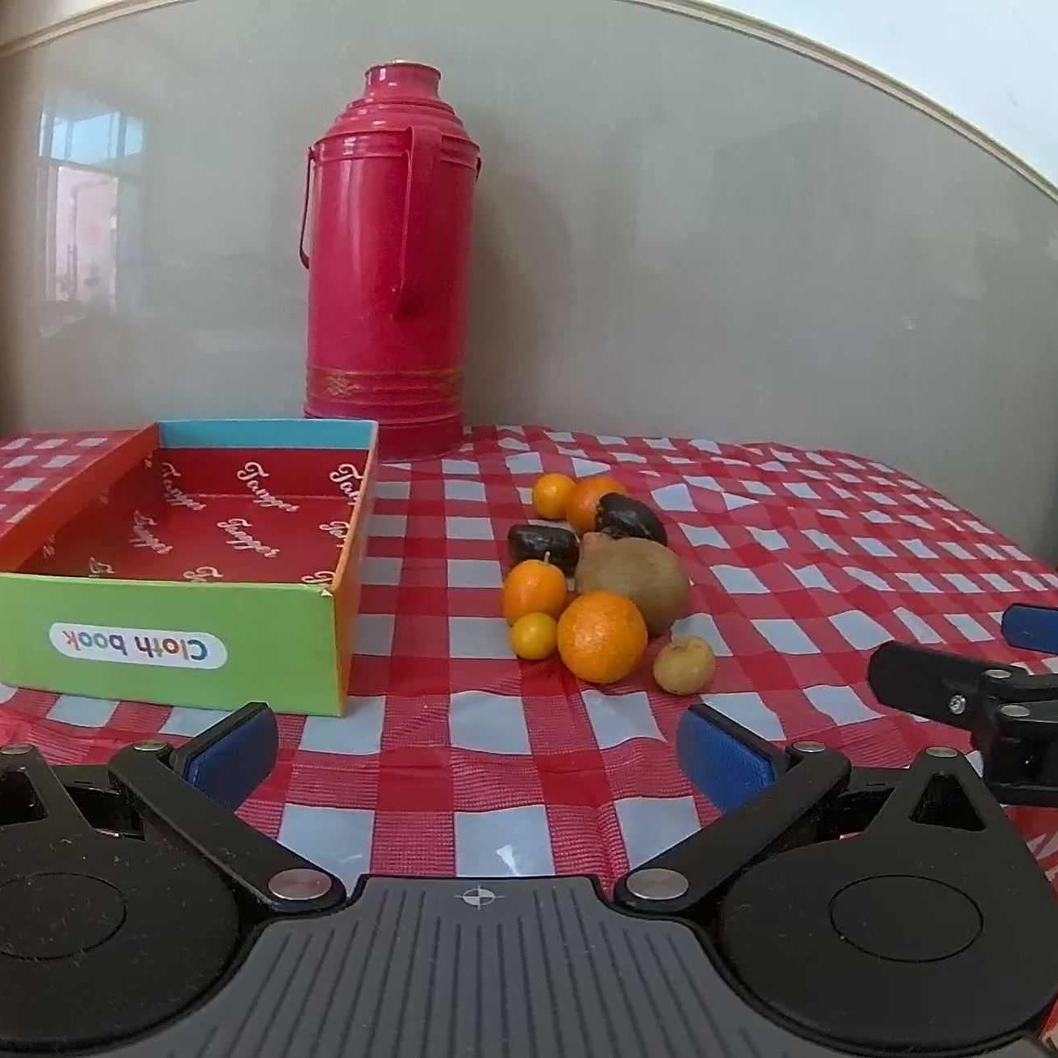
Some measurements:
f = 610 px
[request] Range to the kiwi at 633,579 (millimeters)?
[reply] Around 274 mm.
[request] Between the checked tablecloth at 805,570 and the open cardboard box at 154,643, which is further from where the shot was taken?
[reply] My answer is the checked tablecloth.
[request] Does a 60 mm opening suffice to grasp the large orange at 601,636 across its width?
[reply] yes
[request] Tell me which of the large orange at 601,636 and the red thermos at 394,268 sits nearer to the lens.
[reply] I'd say the large orange.
